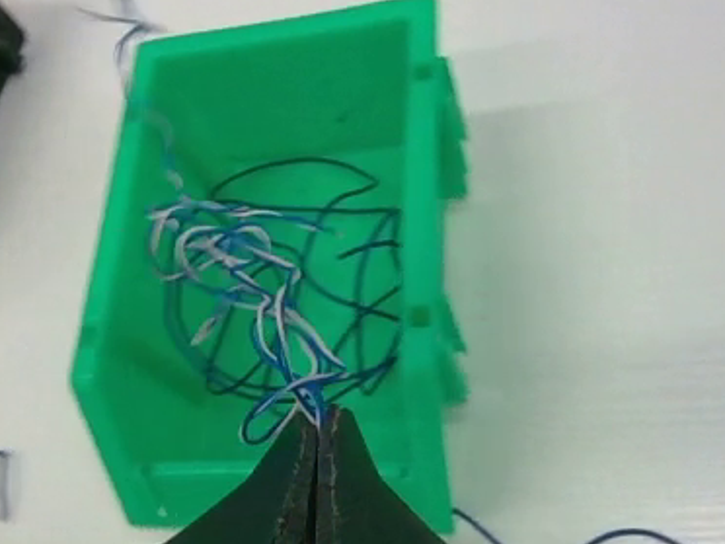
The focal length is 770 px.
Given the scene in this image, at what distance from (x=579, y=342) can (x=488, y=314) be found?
36mm

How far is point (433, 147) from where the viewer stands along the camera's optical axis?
253mm

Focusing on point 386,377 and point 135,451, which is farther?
point 386,377

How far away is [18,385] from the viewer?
0.350 meters

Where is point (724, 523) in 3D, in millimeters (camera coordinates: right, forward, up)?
(119, 248, -83)

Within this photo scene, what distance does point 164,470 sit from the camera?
0.262 metres

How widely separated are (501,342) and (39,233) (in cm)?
23.8

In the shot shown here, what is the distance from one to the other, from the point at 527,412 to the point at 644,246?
0.079 metres

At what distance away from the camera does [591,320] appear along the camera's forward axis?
0.951 ft

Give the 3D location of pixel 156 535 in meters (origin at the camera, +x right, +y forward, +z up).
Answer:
(-0.082, 0.299, -0.105)

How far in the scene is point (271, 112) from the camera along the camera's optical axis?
1.074 ft

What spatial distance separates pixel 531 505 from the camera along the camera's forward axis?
10.49 inches

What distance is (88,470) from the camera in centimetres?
32.0

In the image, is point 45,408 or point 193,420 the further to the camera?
point 45,408

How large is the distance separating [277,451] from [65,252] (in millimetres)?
291

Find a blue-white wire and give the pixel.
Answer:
[273,394]

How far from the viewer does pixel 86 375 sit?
9.76 inches

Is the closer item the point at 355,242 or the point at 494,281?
the point at 494,281
